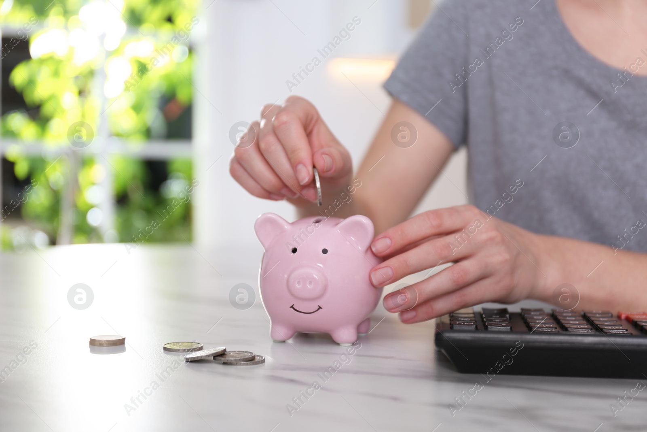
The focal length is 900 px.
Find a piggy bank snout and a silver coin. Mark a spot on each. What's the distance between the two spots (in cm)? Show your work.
Piggy bank snout: pixel (307, 283), depth ≈ 59.6 cm
Silver coin: pixel (205, 354), depth ≈ 54.8 cm
Gap in the image plane ≈ 7.2 cm
Depth gap = 59.6 - 54.8 = 4.8 cm
Total distance = √(gap in the image plane² + depth gap²) = √(7.2² + 4.8²) = 8.7 cm
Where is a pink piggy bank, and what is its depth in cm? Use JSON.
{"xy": [318, 275], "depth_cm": 59.6}
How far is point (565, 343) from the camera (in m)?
0.524
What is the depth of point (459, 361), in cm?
53.1
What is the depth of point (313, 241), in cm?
61.1
